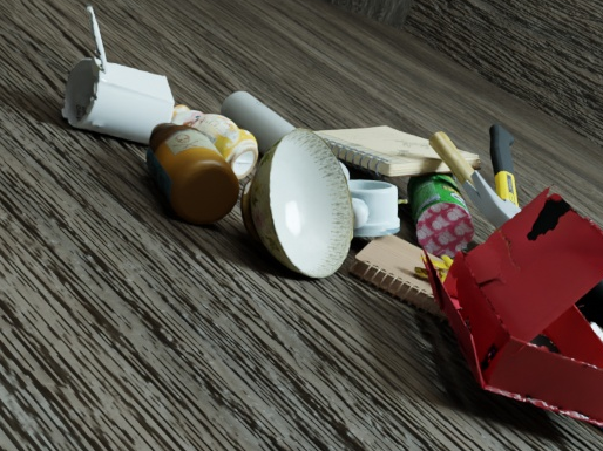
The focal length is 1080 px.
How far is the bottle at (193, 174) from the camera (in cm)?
107.7
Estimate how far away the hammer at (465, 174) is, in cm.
135.2
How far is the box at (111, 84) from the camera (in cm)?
112.9
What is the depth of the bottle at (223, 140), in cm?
120.6
